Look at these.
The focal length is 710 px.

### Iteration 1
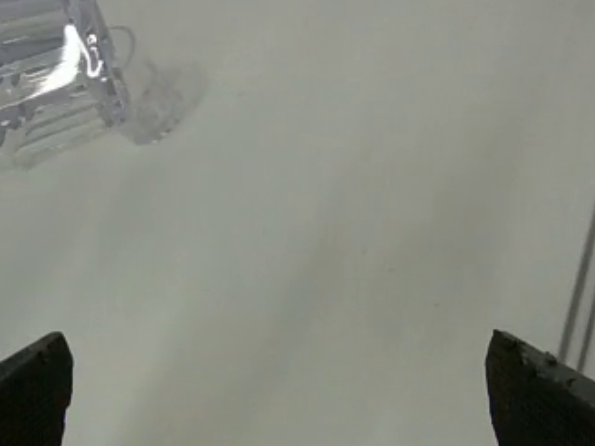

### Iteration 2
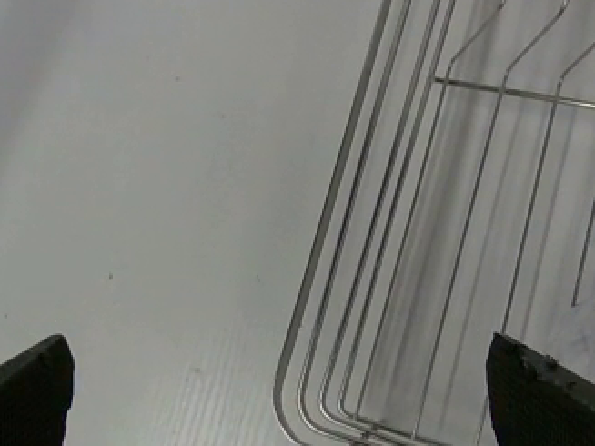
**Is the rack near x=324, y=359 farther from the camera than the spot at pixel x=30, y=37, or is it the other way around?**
spot at pixel x=30, y=37

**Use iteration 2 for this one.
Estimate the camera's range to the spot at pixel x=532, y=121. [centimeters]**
41.1

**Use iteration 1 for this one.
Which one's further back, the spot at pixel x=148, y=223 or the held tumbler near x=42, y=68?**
spot at pixel x=148, y=223

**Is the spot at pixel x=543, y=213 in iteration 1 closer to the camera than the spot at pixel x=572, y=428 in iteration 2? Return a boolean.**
false

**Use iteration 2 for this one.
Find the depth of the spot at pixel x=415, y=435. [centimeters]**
37.2

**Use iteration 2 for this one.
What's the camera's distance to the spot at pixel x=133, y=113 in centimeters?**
47.0

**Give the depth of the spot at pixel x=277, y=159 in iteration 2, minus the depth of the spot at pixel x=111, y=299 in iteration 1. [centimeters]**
-18.3

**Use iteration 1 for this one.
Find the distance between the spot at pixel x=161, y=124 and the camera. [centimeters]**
69.6

